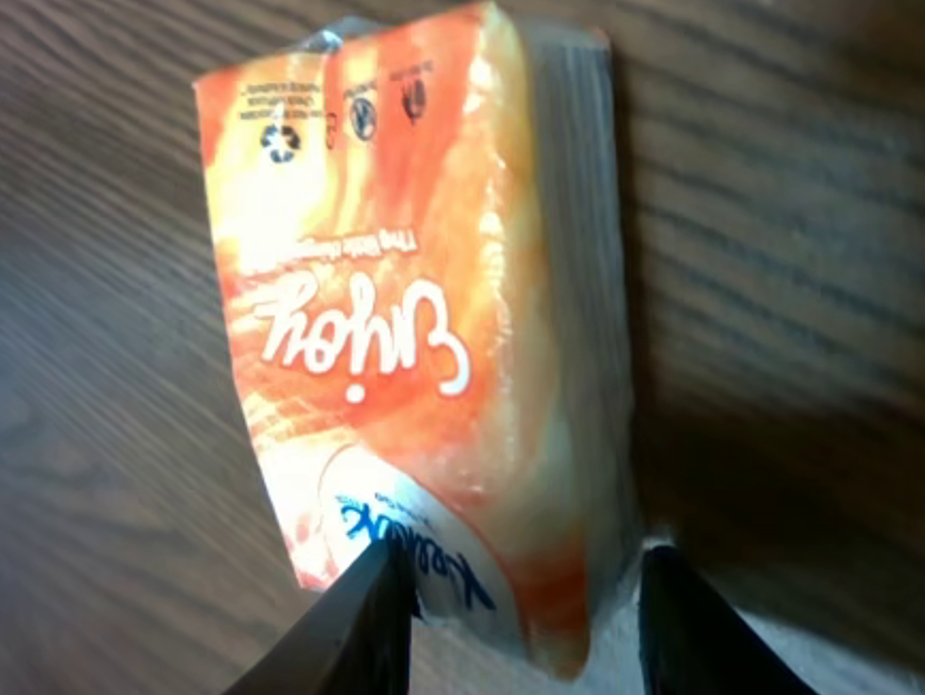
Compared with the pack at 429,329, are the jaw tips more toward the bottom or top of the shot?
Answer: The jaw tips are closer to the bottom edge than the pack at 429,329.
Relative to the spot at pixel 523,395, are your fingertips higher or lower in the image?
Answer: In the image, the fingertips appear lower than the spot at pixel 523,395.
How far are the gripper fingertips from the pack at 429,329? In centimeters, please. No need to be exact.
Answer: Estimated at 4 cm.
